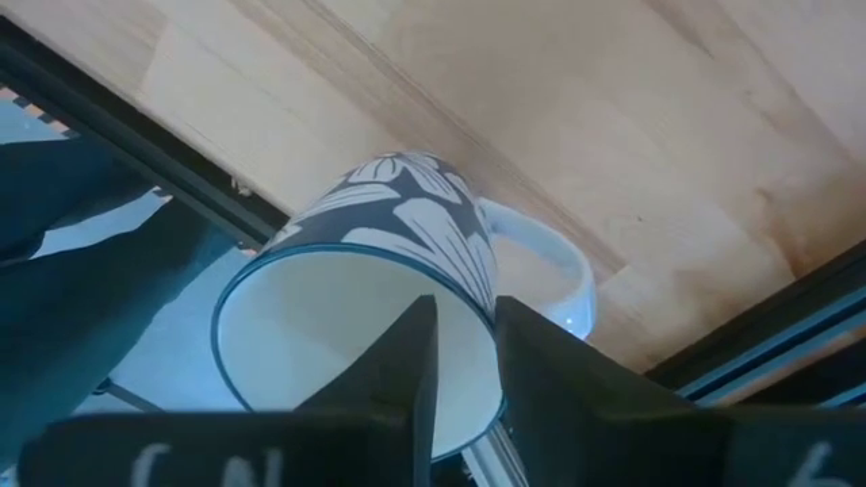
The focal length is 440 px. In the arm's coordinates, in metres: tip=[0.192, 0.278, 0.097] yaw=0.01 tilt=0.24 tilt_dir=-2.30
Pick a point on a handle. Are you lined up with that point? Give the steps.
Handle: at (570, 313)
Where the gripper would land: (475, 305)
Offset right in the image ≈ 0.029 m
Offset up in the image ≈ -0.016 m
Image right, in the arm's axes = (cos(yaw), sin(yaw)) = (cos(0.01), sin(0.01)) = (1.000, 0.010)
Image up, in the arm's axes = (-sin(yaw), cos(yaw)) = (-0.010, 1.000)
Move = offset right × image right + offset up × image up = 0.029 × (1.000, 0.010) + (-0.016) × (-0.010, 1.000) = (0.029, -0.016) m
Target = tip + move = (0.192, 0.278) + (0.029, -0.016) = (0.221, 0.262) m
Distance to move = √(0.029² + (-0.016)²) = 0.033 m
Lined up (within 0.02 m)? 0.033 ≥ 0.02, so no
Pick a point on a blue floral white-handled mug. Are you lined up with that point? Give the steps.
Blue floral white-handled mug: at (386, 244)
Where the gripper would land: (475, 305)
Offset right in the image ≈ -0.022 m
Offset up in the image ≈ 0.016 m
Image right, in the arm's axes = (cos(yaw), sin(yaw)) = (cos(0.01), sin(0.01)) = (1.000, 0.010)
Image up, in the arm's axes = (-sin(yaw), cos(yaw)) = (-0.010, 1.000)
Move = offset right × image right + offset up × image up = -0.022 × (1.000, 0.010) + 0.016 × (-0.010, 1.000) = (-0.022, 0.016) m
Target = tip + move = (0.192, 0.278) + (-0.022, 0.016) = (0.170, 0.294) m
Distance to move = √((-0.022)² + 0.016²) = 0.027 m
Lined up (within 0.02 m)? 0.027 ≥ 0.02, so no
